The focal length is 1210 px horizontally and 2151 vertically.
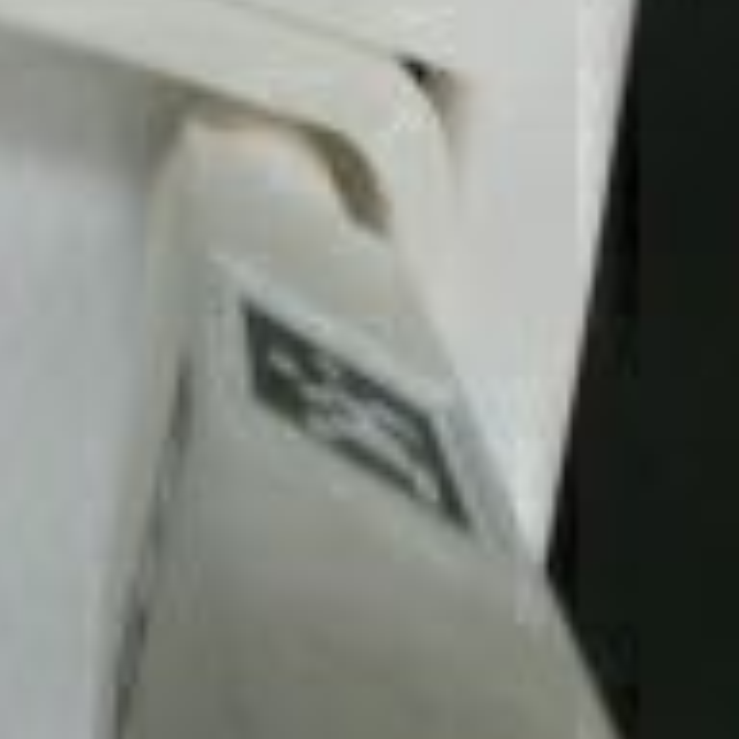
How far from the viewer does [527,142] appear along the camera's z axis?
17.1 cm

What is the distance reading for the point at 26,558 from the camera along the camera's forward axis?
19.7 cm

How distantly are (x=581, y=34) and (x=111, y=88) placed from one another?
0.07m

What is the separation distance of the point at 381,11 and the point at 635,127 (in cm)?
5.5

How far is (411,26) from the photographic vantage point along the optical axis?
6.56 inches

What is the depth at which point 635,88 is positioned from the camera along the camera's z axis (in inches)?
7.91

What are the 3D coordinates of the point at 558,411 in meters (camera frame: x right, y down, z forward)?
(0.027, 0.003, 0.177)

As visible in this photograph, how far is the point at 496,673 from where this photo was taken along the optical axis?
82 mm

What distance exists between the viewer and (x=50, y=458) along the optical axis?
195mm

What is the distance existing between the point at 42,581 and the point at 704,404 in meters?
0.11

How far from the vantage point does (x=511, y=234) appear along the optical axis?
0.566 feet

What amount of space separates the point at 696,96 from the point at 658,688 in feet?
0.19

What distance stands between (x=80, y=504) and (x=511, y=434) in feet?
0.23

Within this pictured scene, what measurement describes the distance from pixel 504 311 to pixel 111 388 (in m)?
0.07

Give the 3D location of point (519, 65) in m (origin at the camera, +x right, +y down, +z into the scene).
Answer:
(0.020, -0.023, 0.169)

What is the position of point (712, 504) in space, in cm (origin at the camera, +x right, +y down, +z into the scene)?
(5.9, 1.3, 21.5)

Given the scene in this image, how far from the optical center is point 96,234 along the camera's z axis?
0.625 feet

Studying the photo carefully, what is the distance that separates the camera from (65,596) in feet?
0.65
